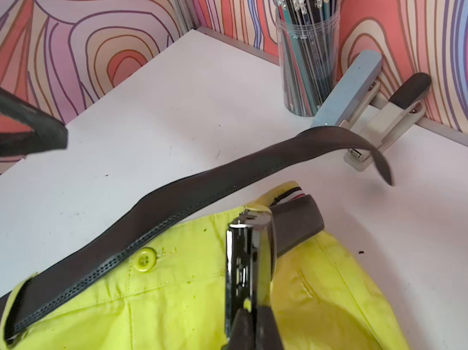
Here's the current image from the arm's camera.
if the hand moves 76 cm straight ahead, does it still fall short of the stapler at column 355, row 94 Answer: No
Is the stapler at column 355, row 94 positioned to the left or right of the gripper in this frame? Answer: Right
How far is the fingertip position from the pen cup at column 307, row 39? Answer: 343 mm
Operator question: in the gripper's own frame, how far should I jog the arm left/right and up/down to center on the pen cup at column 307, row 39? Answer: 56 mm to the right, 54 mm up
